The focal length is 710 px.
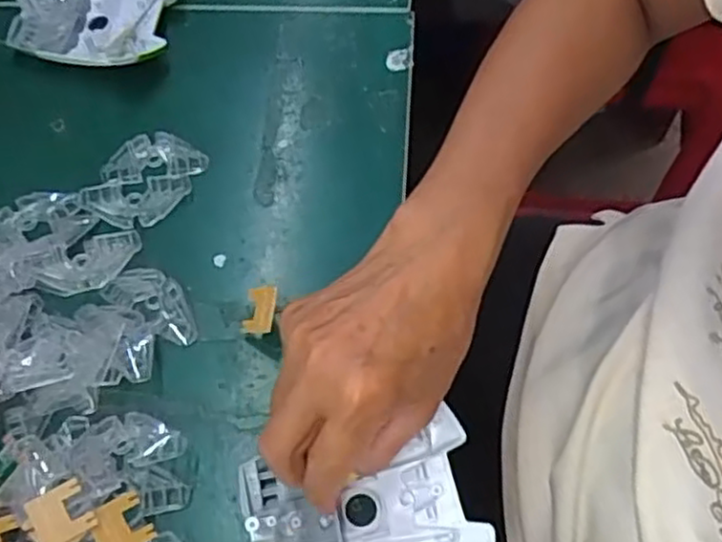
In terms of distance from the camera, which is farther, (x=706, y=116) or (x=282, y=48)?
(x=706, y=116)

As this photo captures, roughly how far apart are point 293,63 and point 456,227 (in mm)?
221

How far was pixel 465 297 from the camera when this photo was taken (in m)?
0.311

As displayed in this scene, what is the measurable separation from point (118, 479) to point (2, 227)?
17.7 centimetres

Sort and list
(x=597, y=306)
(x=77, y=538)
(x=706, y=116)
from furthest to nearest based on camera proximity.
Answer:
1. (x=706, y=116)
2. (x=597, y=306)
3. (x=77, y=538)

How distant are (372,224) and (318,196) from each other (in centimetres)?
3.7

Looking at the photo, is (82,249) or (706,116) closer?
(82,249)

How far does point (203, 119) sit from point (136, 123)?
0.043 metres

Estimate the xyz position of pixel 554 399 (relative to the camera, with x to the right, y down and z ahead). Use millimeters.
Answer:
(114, 77, 430)

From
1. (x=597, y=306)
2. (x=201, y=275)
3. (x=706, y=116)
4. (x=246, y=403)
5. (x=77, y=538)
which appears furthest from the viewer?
(x=706, y=116)

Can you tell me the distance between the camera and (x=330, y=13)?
506 millimetres

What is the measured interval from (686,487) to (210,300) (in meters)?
0.264

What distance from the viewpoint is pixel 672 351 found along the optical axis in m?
0.354

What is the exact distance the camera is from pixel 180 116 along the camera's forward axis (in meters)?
0.453

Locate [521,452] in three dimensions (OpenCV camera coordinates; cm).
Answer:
(9.9, 11.3, 44.3)

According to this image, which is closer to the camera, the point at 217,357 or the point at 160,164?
the point at 217,357

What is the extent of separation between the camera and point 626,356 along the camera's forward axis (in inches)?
15.50

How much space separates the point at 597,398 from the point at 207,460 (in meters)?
0.215

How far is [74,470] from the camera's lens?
325mm

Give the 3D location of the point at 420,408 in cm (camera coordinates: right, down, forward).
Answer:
(2.6, 6.1, 31.4)

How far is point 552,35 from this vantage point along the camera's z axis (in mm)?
374

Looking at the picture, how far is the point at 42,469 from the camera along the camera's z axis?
0.318 m

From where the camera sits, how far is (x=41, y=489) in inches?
12.25
